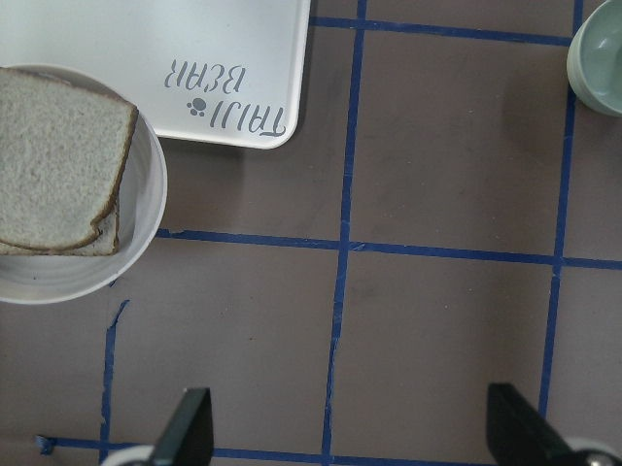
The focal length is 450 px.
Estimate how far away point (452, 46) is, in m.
0.49
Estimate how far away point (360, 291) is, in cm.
49.6
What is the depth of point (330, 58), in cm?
48.6
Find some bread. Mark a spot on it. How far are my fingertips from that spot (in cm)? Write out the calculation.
Where the fingertips would meet: pixel (346, 395), depth ≈ 16.0 cm
Bread: pixel (65, 135), depth ≈ 34.5 cm
Forward = object depth − fingertip depth = 34.5 − 16.0 = 18.5 cm
Right of the fingertips ≈ -20.1 cm
Down from the fingertips ≈ -13.2 cm
Straight-line distance = √(forward² + right² + down²) = √(18.5² + (-20.1)² + (-13.2)²) = 30.3 cm
